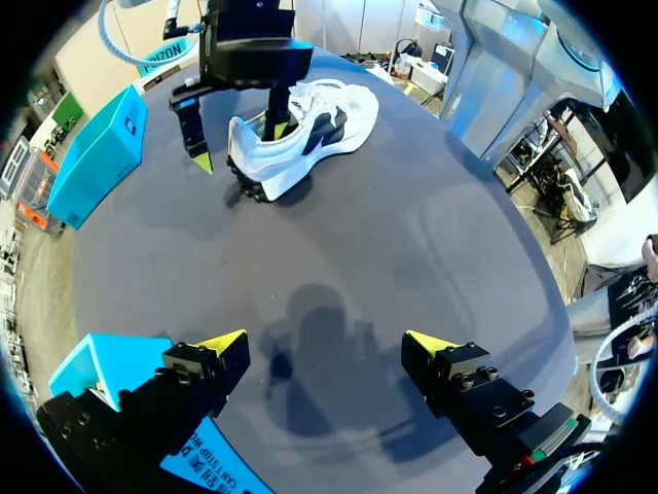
Estimate depth: the shoe @ (309, 128).
A) 0.455 meters
B) 0.067 meters
C) 0.127 meters
D) 0.241 meters
-> D
Distance of pixel (291, 437) from the lens?
A) 0.196 meters
B) 0.114 meters
C) 0.066 meters
-> A
which one closer to camera, pixel (370, 403) or pixel (326, 202)?
A) pixel (370, 403)
B) pixel (326, 202)
-> A
Pixel (370, 403) and the shoe @ (309, 128): distance?
A) 0.506 meters
B) 0.240 meters
C) 0.349 meters
D) 0.735 meters
-> C
What's the range from the camera to pixel (161, 350)?
A) 0.092 meters
B) 0.421 meters
C) 0.197 meters
D) 0.900 meters
-> C
